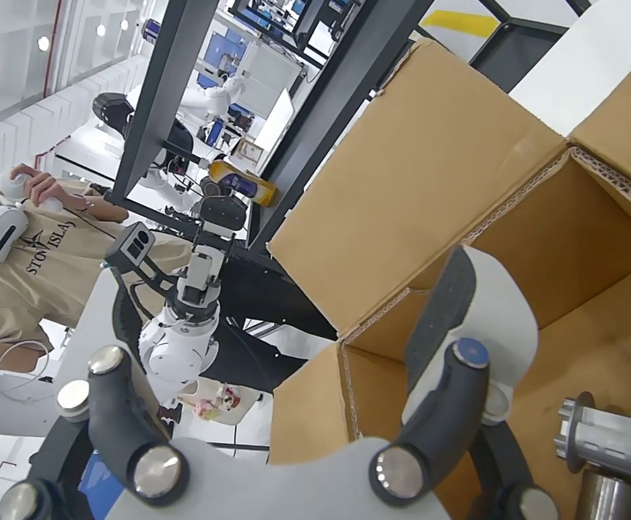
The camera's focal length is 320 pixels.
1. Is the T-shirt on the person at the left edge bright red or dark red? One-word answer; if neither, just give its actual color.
Beige
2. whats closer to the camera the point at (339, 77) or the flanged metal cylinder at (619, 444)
Pretty sure it's the flanged metal cylinder at (619, 444).
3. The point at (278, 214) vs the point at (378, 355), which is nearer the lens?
The point at (378, 355) is nearer.
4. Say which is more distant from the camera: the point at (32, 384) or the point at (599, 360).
The point at (32, 384) is deeper.
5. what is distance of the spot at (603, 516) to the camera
It's 205 mm away.
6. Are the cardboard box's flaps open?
Yes, the box's flaps are open.
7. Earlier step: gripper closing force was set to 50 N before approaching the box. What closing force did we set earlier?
50 N
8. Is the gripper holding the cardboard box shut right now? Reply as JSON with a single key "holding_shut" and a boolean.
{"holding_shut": false}
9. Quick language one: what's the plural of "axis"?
Axes
